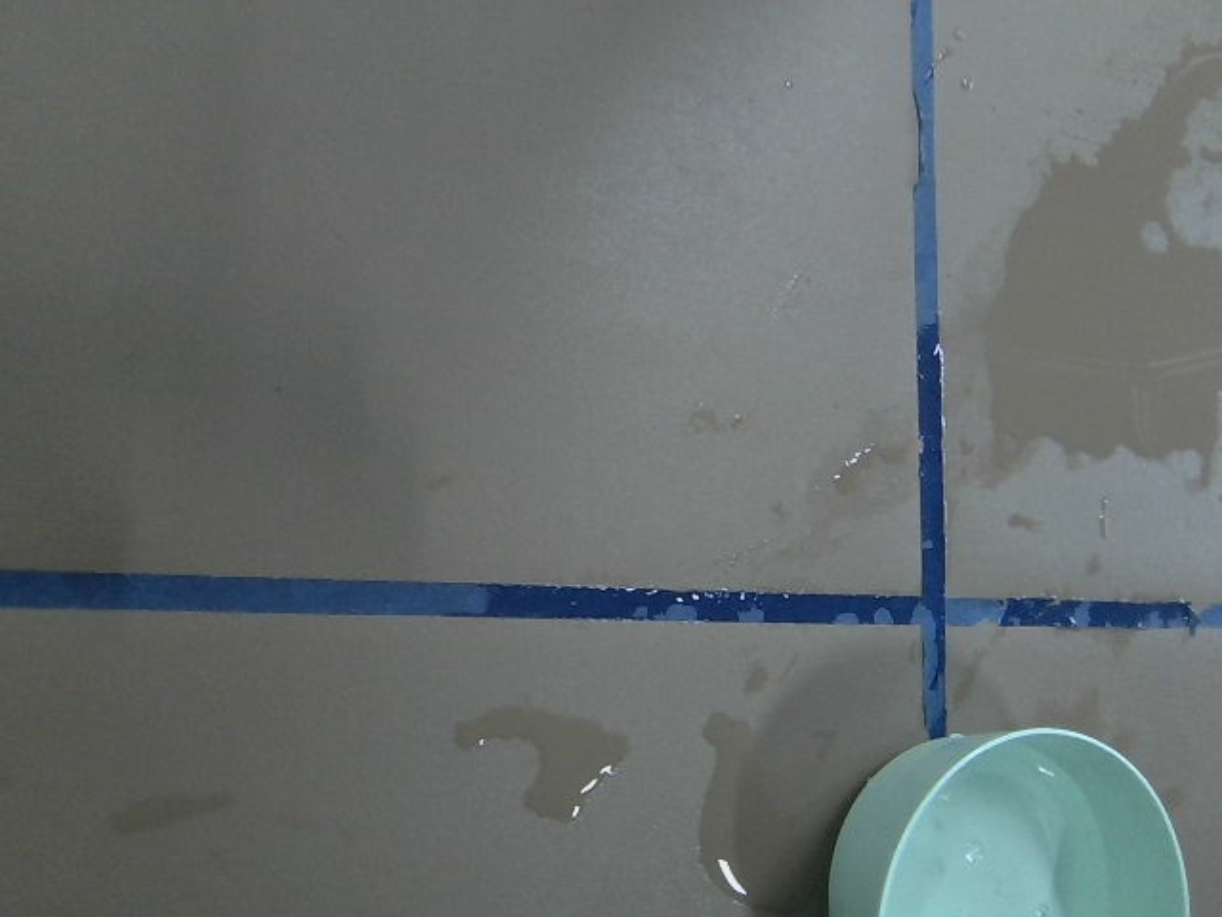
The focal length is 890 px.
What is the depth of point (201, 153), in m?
0.254
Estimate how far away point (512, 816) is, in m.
0.263
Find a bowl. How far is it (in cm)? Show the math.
Location: (1033, 822)
Edge pixels: (844, 822), (1169, 822)
Span in pixels = 1169 - 844 = 325 px
True span ~ 10.6 cm
Depth = focal length * true span / span in pixels = 890 * 10.6 / 325 = 29.0 cm
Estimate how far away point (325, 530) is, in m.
0.254
